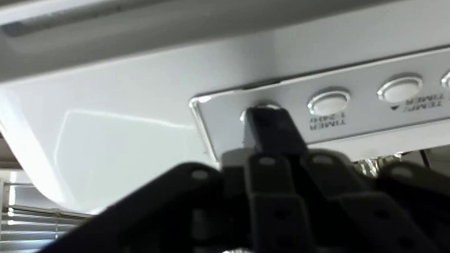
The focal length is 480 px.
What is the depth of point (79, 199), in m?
0.225
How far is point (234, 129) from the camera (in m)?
0.190
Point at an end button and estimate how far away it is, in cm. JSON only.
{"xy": [246, 114], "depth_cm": 16.8}
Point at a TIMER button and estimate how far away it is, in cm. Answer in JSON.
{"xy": [330, 103], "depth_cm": 17.9}
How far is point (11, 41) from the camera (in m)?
0.164
